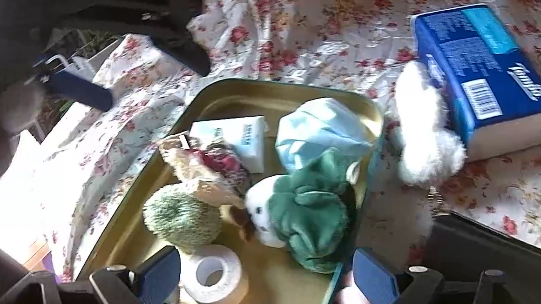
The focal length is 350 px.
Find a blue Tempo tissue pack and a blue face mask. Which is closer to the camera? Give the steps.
Blue Tempo tissue pack: at (488, 70), depth ≈ 25.2 cm
Blue face mask: at (316, 130), depth ≈ 29.3 cm
Comparison: 25.2 < 29.3
Closer to the camera: blue Tempo tissue pack
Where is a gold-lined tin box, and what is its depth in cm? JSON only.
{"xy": [223, 93], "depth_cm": 39.2}
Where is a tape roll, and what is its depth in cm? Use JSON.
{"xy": [216, 277], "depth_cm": 25.2}
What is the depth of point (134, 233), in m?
0.309
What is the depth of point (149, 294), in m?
0.100
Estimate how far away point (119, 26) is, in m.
0.132
